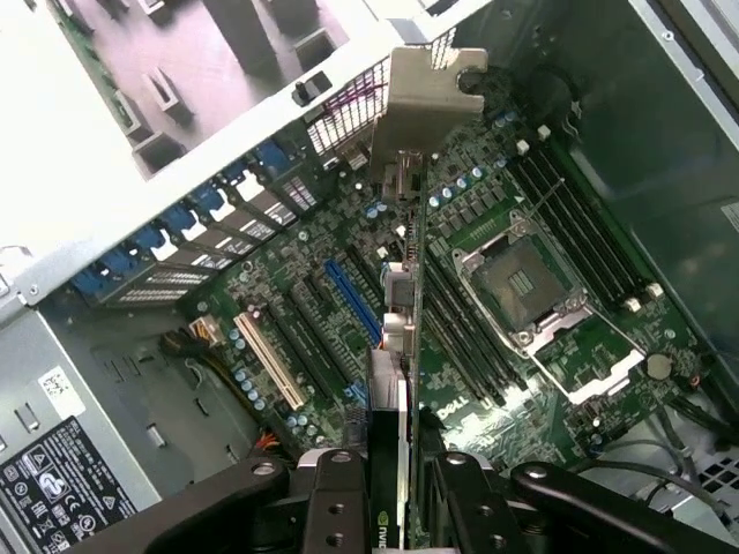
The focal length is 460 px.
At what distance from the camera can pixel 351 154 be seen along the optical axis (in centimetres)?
35.0

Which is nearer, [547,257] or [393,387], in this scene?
[393,387]

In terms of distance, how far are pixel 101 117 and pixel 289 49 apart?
0.174 m

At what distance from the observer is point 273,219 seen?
0.329 m

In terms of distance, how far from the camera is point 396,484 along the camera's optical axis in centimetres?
12.5

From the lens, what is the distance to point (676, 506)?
274mm

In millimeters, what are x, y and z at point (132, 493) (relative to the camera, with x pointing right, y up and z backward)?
(-116, -103, -220)

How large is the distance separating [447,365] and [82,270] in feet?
0.842

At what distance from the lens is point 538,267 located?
14.08 inches

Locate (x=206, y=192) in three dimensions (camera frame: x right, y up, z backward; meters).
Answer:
(-0.088, 0.049, -0.246)

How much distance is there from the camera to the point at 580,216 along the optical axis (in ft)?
1.163

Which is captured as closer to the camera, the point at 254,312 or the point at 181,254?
the point at 181,254

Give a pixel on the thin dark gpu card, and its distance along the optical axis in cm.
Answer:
(402,347), 15.5 cm

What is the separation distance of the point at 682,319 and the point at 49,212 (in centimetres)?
53.1

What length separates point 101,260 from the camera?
0.247 meters

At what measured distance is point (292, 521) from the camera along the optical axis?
0.095 metres

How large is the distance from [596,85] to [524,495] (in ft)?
0.902

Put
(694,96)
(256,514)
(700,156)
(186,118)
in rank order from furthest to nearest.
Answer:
(186,118) → (700,156) → (694,96) → (256,514)
